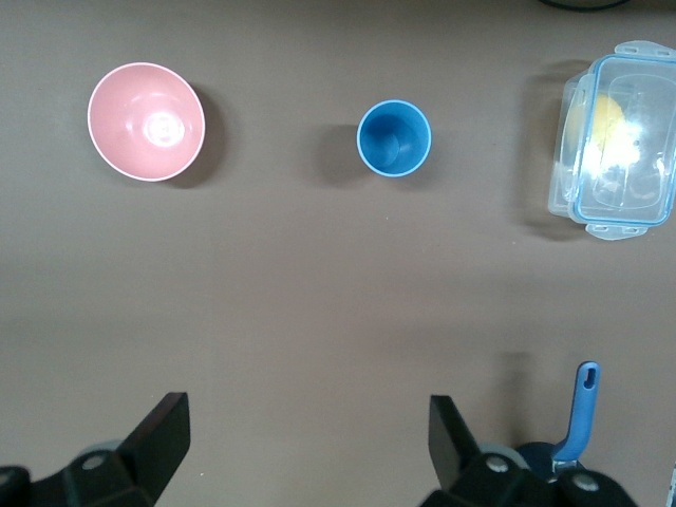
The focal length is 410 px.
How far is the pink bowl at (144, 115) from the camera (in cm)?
49.8
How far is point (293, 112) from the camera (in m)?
0.543
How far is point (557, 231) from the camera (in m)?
0.592
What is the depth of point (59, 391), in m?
0.582
